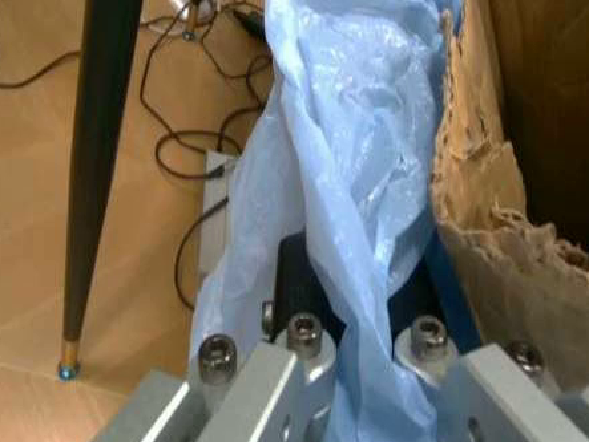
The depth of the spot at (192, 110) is 1102 millimeters.
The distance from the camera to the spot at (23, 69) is 990 millimeters.
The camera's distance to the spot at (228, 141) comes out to 1095 millimeters.
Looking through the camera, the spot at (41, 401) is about 714 millimeters away.
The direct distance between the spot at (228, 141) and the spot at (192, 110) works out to 110 millimeters.
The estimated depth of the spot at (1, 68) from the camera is 973 millimeters.
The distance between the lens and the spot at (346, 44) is 107 millimeters.
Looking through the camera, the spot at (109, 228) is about 886 millimeters away.
